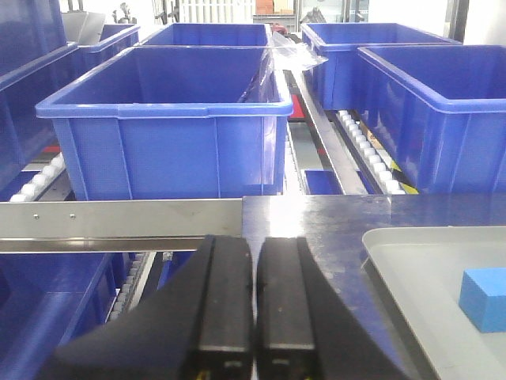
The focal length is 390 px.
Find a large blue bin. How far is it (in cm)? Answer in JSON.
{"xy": [167, 119], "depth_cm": 52.9}
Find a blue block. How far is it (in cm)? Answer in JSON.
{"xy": [484, 297], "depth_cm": 29.2}
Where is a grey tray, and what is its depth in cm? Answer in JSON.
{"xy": [411, 265], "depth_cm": 38.7}
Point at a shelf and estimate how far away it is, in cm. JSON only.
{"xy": [119, 218], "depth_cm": 59.7}
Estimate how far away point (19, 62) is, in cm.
70.9
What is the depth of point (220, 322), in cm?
8.2
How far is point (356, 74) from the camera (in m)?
0.967
